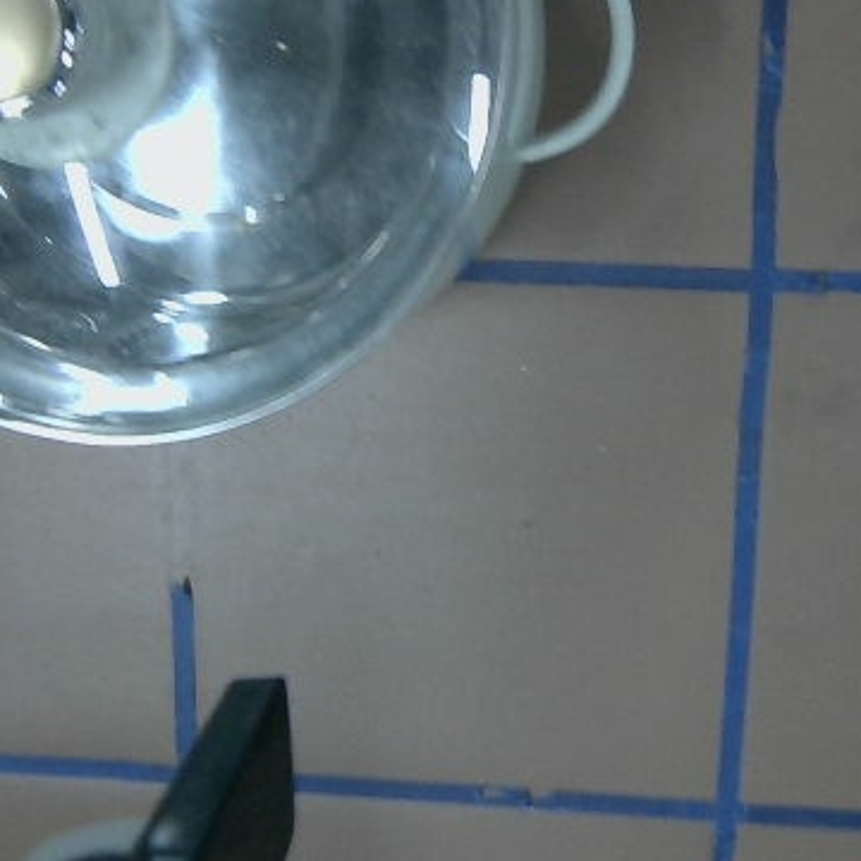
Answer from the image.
Input: Is the lid seen at (137, 13)'s pixel x-coordinate greater than half the image width?
Output: no
Input: In a list sorted by decreasing x-coordinate, would an object exactly at the image centre come before or after the lid seen at (137, 13)?
Output: before
